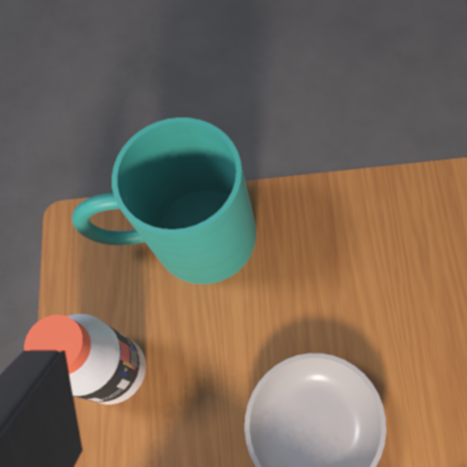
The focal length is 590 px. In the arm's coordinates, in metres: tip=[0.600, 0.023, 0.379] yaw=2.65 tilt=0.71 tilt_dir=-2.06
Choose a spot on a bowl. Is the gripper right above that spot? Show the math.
Bowl: at (315, 415)
Spot straight below the gripper: (319, 439)
Offset right in the image ≈ -0.002 m
Offset up in the image ≈ 0.015 m
Image right, in the arm's axes = (cos(yaw), sin(yaw)) = (cos(2.65), sin(2.65)) = (-0.882, 0.472)
Image up, in the arm's axes = (-sin(yaw), cos(yaw)) = (-0.472, -0.882)
Move = offset right × image right + offset up × image up = -0.002 × (-0.882, 0.472) + 0.015 × (-0.472, -0.882) = (-0.005, -0.014) m
Goal = tip + move = (0.600, 0.023) + (-0.005, -0.014) = (0.595, 0.009) m
Distance to move = √((-0.005)² + (-0.014)²) = 0.015 m
Lined up (within 0.02 m)? 0.015 < 0.02, so yes
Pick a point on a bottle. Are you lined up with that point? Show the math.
Bottle: at (91, 356)
Spot straight below the gripper: (319, 439)
Offset right in the image ≈ -0.123 m
Offset up in the image ≈ 0.041 m
Image right, in the arm's axes = (cos(yaw), sin(yaw)) = (cos(2.65), sin(2.65)) = (-0.882, 0.472)
Image up, in the arm's axes = (-sin(yaw), cos(yaw)) = (-0.472, -0.882)
Move = offset right × image right + offset up × image up = -0.123 × (-0.882, 0.472) + 0.041 × (-0.472, -0.882) = (0.089, -0.094) m
Goal = tip + move = (0.600, 0.023) + (0.089, -0.094) = (0.689, -0.071) m
Distance to move = √(0.089² + (-0.094)²) = 0.129 m
Lined up (within 0.02 m)? 0.129 ≥ 0.02, so no
